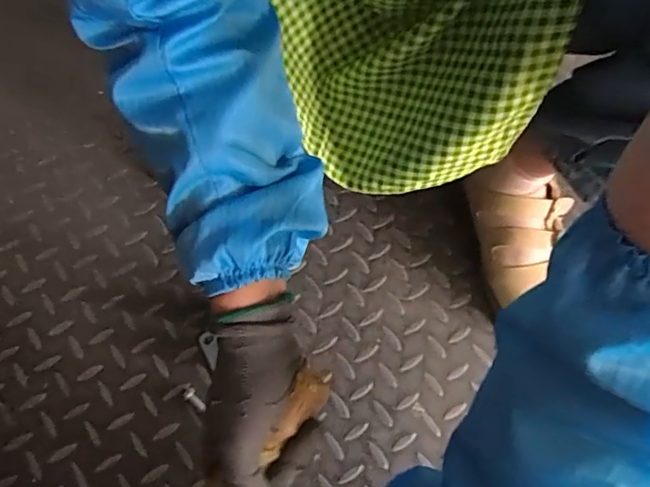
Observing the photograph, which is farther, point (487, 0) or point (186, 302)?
point (186, 302)

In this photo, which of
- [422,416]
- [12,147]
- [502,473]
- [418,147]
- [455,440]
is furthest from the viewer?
[12,147]

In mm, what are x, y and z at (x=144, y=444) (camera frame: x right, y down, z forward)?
(-177, 197, 451)

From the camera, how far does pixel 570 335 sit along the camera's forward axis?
22.9cm

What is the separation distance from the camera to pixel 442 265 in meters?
0.572

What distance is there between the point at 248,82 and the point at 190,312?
29.3 centimetres

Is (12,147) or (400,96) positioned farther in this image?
(12,147)

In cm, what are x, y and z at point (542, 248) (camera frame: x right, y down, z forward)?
(21.6, 0.7, 53.8)

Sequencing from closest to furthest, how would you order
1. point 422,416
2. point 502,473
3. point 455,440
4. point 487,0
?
point 502,473 < point 455,440 < point 487,0 < point 422,416

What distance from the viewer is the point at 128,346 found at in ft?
1.610

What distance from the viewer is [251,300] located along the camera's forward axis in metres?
0.324

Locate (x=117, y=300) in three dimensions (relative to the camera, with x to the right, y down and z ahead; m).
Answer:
(-0.228, 0.063, 0.509)

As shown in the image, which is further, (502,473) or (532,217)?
(532,217)

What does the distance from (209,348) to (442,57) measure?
1.118ft

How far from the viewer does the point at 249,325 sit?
313 mm

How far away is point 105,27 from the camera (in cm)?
28.0

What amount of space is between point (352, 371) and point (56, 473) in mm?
307

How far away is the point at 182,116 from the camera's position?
0.286 meters

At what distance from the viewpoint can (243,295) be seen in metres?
0.322

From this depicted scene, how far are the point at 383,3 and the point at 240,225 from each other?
8.93 inches

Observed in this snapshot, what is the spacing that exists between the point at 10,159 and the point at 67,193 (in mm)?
97

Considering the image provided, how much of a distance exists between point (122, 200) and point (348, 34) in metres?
0.309

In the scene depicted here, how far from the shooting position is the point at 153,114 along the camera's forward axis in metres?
0.288
